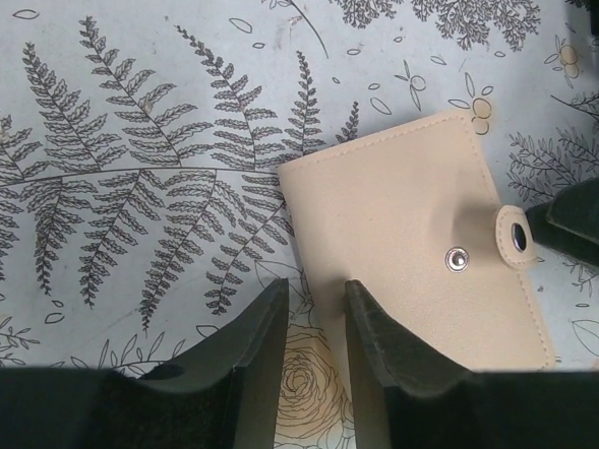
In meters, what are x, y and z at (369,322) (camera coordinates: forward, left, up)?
(0.103, -0.017, -0.023)

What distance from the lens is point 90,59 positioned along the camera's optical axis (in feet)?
0.479

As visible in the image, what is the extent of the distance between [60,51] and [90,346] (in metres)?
0.094

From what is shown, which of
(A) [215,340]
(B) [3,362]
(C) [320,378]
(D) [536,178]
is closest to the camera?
(A) [215,340]

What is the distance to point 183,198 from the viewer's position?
0.148 m

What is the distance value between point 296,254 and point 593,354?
14.4 centimetres

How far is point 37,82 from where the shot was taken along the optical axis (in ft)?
0.463

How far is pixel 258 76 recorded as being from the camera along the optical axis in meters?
0.160

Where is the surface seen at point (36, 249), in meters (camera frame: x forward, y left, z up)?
(0.136, 0.079, -0.008)

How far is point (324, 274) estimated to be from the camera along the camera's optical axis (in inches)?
5.84

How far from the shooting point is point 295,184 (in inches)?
5.83

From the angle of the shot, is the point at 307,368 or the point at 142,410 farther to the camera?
the point at 307,368

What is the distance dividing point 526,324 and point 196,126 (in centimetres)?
13.8

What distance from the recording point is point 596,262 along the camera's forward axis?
0.172m

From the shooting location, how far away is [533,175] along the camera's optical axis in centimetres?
18.8

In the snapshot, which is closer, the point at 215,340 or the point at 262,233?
the point at 215,340

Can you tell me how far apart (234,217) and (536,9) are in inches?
6.76

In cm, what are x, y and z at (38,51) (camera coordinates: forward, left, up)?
(14.2, 8.2, 5.4)

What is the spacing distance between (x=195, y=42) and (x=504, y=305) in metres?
0.145

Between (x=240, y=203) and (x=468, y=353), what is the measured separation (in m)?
0.097

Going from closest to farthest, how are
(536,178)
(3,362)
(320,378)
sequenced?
1. (3,362)
2. (320,378)
3. (536,178)

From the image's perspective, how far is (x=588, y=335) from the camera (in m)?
0.186
